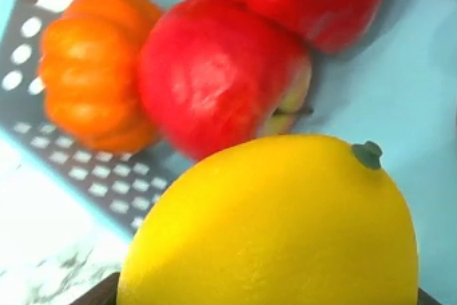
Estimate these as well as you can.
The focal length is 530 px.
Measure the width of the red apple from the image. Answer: 7.6 centimeters
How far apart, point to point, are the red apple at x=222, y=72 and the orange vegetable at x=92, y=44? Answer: 7.1 centimeters
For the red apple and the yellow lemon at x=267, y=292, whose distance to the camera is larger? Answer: the red apple
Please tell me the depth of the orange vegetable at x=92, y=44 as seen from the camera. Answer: 24.2 centimeters
